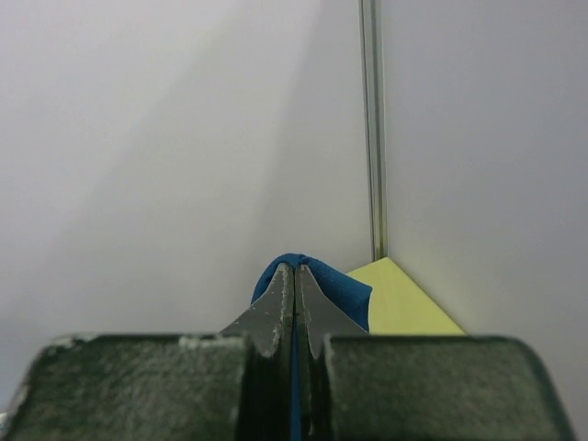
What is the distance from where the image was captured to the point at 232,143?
676 millimetres

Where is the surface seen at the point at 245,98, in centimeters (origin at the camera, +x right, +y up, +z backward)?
(-9.4, 22.6, -64.7)

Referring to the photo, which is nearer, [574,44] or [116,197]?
[574,44]

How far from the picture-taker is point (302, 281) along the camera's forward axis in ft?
0.389

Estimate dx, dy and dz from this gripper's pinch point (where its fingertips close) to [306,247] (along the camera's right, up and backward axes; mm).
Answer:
(22, -35, -693)

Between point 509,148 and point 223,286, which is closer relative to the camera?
point 509,148

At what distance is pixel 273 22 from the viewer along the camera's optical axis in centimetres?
60.5

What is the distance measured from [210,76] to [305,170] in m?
0.256

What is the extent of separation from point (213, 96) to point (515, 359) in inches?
26.09

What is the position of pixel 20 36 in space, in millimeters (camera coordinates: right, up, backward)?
(-399, 271, -513)

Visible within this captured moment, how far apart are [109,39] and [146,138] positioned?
156 mm

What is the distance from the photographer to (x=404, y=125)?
659 mm

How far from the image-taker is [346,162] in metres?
0.771

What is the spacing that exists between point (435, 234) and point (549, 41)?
360 mm

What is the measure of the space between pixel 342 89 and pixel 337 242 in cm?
34.8

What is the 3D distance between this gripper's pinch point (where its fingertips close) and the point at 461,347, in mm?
118

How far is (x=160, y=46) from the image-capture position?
0.570m

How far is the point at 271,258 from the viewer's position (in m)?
0.825

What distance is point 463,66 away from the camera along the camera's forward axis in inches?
19.16

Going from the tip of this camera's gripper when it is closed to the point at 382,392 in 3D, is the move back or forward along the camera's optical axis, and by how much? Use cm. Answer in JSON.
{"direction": "back", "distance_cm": 11.9}

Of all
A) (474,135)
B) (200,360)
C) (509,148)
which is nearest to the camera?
(200,360)

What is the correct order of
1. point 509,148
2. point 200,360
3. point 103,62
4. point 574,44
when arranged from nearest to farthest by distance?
point 200,360, point 574,44, point 509,148, point 103,62

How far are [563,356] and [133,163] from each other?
719 mm

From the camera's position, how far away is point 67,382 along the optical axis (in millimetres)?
31

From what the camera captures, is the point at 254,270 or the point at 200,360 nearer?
the point at 200,360

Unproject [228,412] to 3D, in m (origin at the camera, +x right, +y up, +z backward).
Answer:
(-0.006, -0.017, -0.032)

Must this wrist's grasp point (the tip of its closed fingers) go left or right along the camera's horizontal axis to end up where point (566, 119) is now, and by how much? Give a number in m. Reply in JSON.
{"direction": "right", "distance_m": 0.284}
